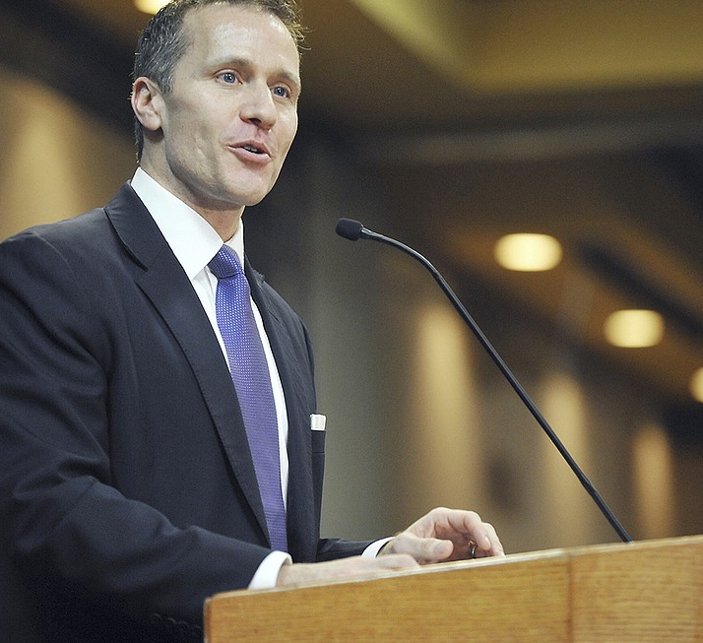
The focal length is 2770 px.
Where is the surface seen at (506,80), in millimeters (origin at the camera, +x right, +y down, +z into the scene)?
(597, -928, 10655)

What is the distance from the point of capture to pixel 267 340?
410cm

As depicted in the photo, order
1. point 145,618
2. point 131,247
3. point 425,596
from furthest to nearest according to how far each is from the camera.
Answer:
point 131,247 → point 145,618 → point 425,596

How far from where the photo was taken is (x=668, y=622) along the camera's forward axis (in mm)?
2239

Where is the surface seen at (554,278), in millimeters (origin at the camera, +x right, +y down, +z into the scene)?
(802, -171, 10926)

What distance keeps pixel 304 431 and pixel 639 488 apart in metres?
6.69

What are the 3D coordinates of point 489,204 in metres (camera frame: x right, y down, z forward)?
(0.56, -0.47, 11.20)

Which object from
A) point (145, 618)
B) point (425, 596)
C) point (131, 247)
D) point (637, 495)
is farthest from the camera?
point (637, 495)

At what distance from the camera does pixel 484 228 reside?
1117 cm

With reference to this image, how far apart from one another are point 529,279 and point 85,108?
8.77ft

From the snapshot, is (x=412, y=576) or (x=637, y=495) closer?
(x=412, y=576)

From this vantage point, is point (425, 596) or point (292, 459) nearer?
point (425, 596)

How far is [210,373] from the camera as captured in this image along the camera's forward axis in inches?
138

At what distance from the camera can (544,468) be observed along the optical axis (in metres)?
10.7

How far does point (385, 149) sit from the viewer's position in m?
11.5

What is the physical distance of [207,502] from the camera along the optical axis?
3.41m

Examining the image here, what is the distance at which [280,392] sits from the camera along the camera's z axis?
3.98m

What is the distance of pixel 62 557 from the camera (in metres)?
2.99

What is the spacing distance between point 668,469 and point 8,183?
3510 millimetres

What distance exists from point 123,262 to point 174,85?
57 centimetres

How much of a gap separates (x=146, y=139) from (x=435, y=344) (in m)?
6.97

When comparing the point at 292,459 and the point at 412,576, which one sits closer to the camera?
the point at 412,576

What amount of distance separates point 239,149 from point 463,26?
266 inches
